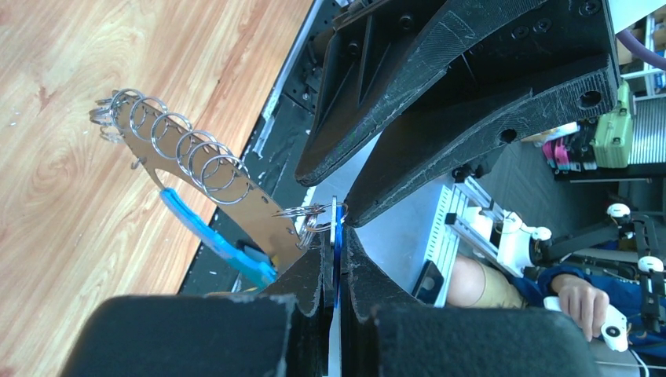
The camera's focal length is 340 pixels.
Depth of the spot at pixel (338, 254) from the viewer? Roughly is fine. 0.11m
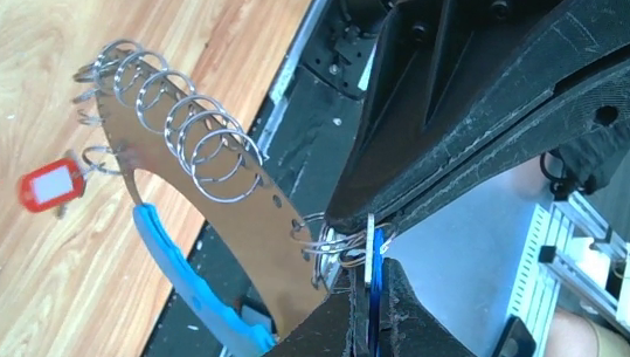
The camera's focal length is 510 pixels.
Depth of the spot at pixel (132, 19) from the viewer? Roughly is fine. 0.44m
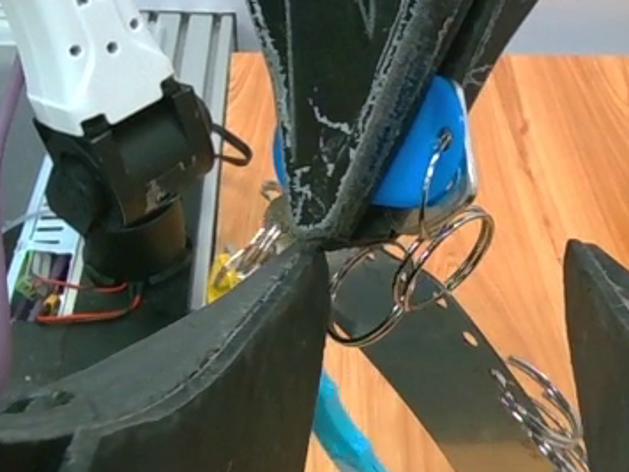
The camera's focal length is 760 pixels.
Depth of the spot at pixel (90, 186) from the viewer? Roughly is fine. 0.43m
